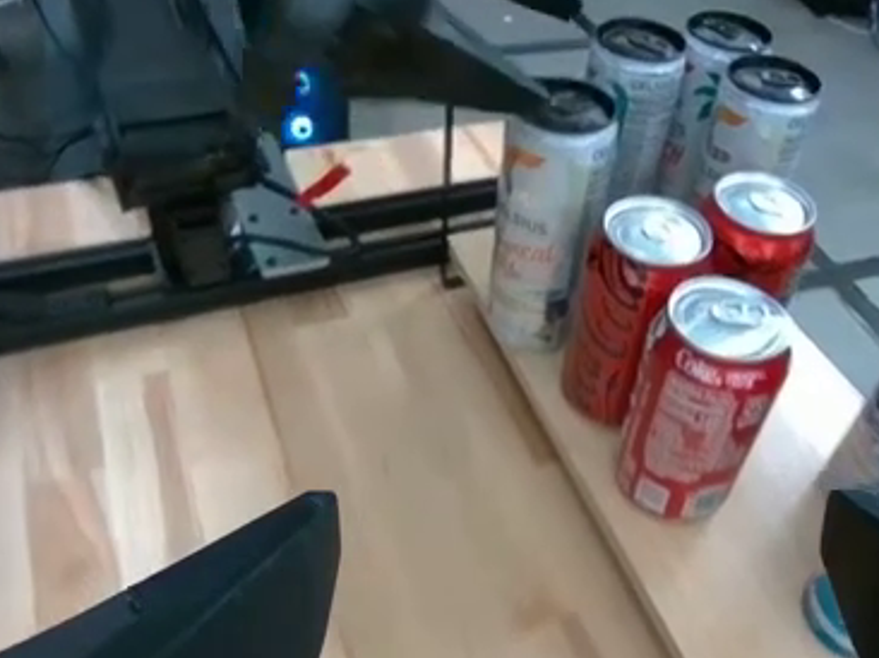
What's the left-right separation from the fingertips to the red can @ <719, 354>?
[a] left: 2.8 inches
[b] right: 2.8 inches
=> [b]
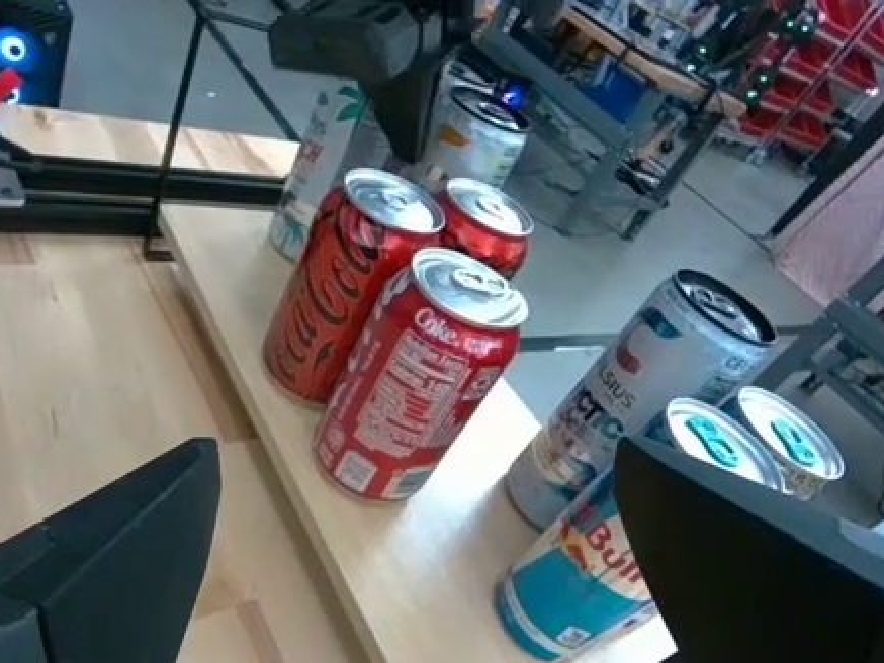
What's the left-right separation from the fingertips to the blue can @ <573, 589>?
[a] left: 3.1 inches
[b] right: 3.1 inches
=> [b]
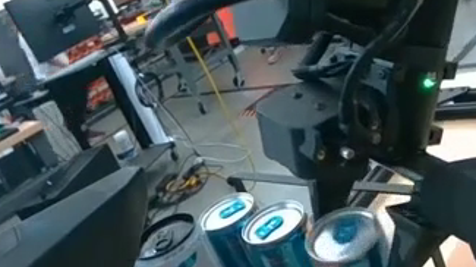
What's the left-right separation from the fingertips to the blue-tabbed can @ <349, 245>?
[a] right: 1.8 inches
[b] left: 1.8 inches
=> [a]
